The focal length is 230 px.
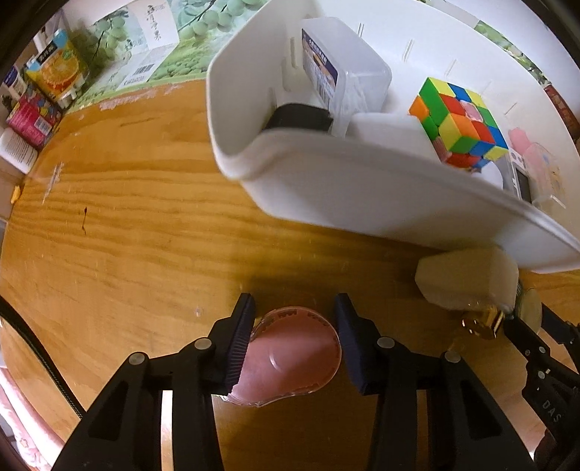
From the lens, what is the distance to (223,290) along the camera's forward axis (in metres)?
0.128

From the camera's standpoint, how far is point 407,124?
0.394 ft

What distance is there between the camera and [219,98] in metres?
0.073

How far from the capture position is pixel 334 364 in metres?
0.101

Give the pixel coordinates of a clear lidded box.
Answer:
[344,72]

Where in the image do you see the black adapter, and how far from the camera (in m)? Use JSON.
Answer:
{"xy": [299, 117], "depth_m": 0.127}

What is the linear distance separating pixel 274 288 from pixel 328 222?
48mm

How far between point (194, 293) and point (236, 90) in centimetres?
11.3

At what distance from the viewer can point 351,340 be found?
0.083 metres

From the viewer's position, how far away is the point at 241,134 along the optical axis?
0.099 meters

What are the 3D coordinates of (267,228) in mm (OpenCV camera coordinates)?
(-13, -4, 137)

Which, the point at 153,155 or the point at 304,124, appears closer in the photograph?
the point at 304,124

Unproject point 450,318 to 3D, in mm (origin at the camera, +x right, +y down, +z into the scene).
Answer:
(110, 56, 122)

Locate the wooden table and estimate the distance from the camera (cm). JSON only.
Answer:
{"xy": [135, 223], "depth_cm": 13.9}

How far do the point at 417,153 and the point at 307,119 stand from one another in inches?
2.73

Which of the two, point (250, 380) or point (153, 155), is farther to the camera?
point (153, 155)

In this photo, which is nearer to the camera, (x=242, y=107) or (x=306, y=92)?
(x=242, y=107)

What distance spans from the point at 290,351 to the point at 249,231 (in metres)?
0.073

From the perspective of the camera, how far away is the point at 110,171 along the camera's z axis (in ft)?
0.495

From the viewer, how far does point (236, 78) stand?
80 millimetres
